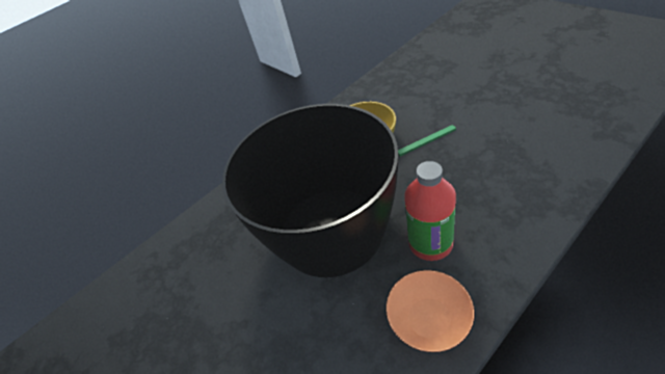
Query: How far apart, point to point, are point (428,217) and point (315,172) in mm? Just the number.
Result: 236
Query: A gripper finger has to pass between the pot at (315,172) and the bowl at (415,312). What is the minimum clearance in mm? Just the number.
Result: 56
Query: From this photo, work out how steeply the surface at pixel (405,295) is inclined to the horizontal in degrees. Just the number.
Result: 41
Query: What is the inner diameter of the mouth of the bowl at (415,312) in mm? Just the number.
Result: 103
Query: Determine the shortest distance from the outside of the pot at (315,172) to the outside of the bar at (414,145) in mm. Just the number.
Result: 104
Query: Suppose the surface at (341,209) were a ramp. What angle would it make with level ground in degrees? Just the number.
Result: 0
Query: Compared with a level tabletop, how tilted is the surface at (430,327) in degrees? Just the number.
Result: 0
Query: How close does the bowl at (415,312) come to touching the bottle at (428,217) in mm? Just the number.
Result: 34
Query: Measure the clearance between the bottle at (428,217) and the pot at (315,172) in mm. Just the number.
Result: 13
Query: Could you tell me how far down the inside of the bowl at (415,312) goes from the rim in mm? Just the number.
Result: 28
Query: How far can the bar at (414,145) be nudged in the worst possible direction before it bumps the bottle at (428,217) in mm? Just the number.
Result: 157
